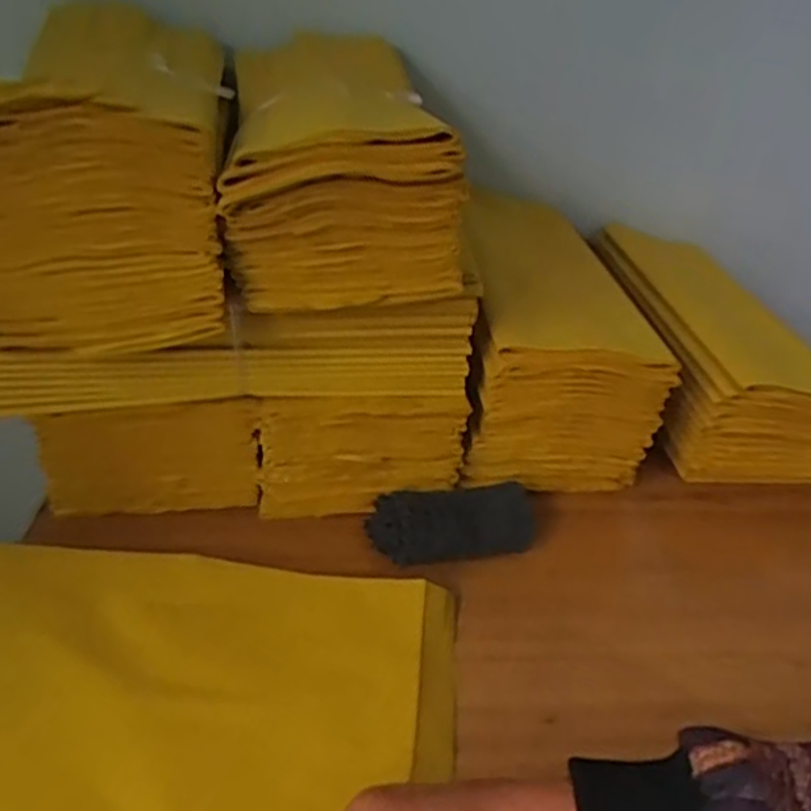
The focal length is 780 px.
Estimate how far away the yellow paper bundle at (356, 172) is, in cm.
52.6
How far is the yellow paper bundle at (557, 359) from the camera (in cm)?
67.8
